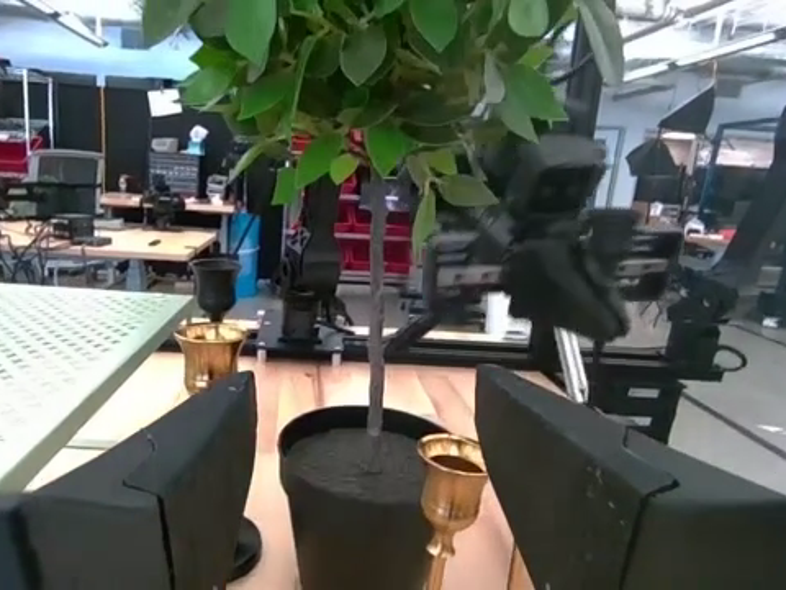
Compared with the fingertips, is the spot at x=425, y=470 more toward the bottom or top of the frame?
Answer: The spot at x=425, y=470 is nearer the bottom of the frame than the fingertips.
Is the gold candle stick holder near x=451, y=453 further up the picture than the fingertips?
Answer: No.
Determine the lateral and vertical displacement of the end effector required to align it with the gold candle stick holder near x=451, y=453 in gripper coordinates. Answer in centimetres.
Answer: It's 4 cm right and 8 cm down.
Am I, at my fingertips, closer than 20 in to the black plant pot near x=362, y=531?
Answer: yes
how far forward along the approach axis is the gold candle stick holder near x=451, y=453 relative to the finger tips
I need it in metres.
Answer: Still 0.08 m.
